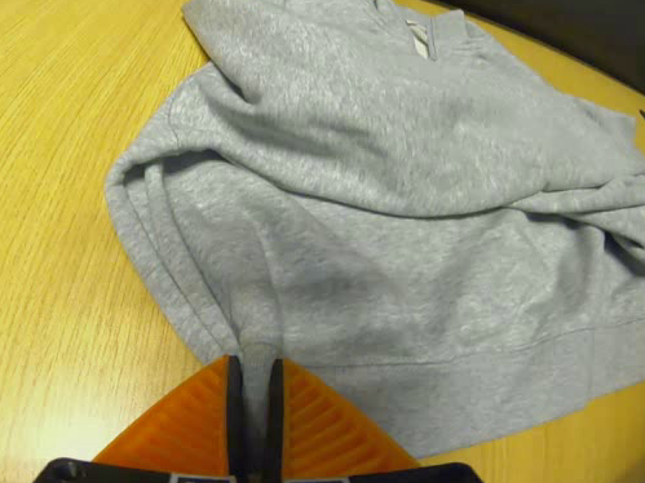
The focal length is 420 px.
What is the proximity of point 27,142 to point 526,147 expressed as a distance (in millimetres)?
308

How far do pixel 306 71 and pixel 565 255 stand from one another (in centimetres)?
20.6

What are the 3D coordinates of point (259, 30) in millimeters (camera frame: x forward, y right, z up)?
(221, -36, 147)

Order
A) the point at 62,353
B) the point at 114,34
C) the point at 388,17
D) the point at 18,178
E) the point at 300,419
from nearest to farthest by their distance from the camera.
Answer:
the point at 300,419, the point at 62,353, the point at 18,178, the point at 114,34, the point at 388,17

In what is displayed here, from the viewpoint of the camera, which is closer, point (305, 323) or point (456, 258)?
point (305, 323)

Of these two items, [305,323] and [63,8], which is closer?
[305,323]

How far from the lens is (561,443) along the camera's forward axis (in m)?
0.173

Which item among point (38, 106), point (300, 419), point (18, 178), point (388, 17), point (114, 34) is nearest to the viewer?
point (300, 419)

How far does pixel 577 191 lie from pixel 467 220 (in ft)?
0.360

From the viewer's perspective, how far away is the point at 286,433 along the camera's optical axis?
10.4 cm

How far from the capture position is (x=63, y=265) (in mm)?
156

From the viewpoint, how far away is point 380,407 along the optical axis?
0.155 m

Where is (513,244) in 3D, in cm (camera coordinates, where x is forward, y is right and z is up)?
(21.8, 10.9, -0.5)

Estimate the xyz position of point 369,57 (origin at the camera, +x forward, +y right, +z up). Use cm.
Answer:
(22.6, 3.1, 12.5)

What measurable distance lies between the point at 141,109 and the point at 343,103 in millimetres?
120

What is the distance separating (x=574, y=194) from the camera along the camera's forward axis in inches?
9.96

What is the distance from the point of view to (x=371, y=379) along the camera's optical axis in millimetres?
161

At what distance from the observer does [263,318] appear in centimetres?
15.9

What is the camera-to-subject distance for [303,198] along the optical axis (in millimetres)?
204

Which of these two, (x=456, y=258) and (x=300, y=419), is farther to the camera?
(x=456, y=258)

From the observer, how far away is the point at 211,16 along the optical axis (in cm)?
24.1

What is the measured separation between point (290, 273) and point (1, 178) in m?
0.157

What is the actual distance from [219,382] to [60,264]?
9.6 cm
